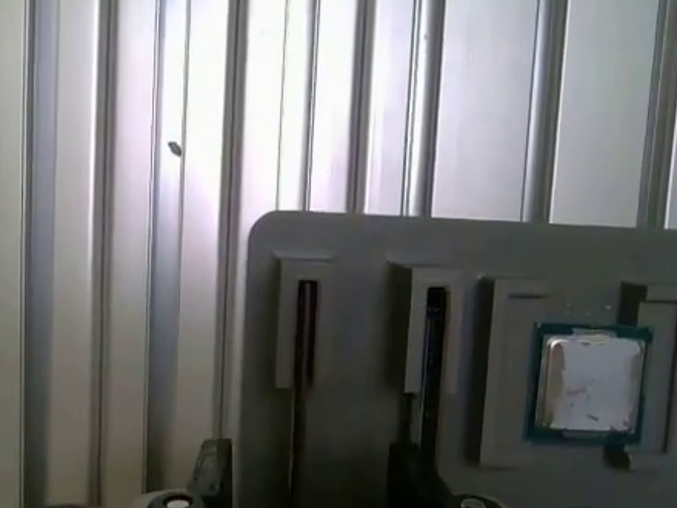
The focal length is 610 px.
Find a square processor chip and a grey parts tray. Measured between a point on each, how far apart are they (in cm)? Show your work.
Square processor chip: pixel (590, 368), depth ≈ 18.1 cm
Grey parts tray: pixel (336, 339), depth ≈ 18.8 cm
Gap in the image plane ≈ 7.6 cm
Depth gap = 18.8 - 18.1 = 0.7 cm
Straight-line distance = √(gap in the image plane² + depth gap²) = √(7.6² + 0.7²) = 7.6 cm
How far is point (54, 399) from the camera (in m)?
0.197
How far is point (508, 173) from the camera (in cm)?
19.4
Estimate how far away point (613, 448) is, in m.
0.192
